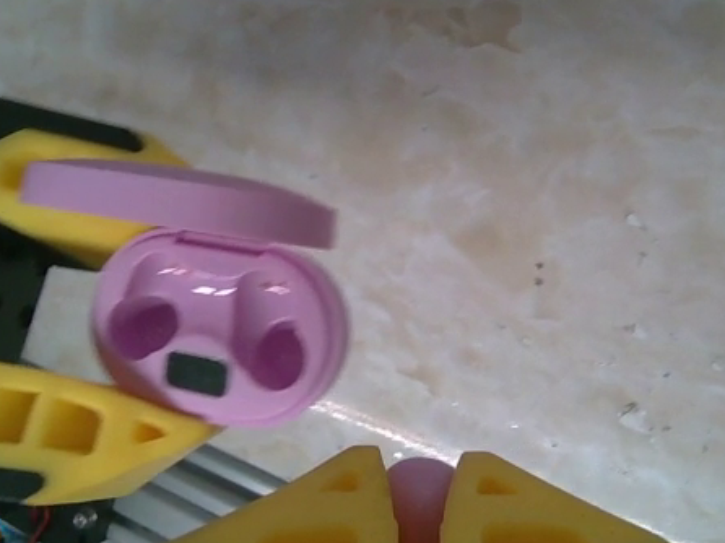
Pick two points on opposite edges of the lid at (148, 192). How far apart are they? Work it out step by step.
Physical size ≈ 5.6 cm
Endpoints: (24, 173), (334, 222)
Apparent size = √((334 − 24)² + (222 − 173)²) = 314 px
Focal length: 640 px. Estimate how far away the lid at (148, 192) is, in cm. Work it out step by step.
Distance = focal length × physical size / apparent size = 640 × 5.6 / 314 = 11.4 cm
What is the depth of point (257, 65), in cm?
38.4
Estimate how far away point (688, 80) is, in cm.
30.5
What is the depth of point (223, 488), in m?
0.393
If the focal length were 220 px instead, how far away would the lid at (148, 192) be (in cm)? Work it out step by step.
Distance = focal length × physical size / apparent size = 220 × 5.6 / 314 = 3.9 cm
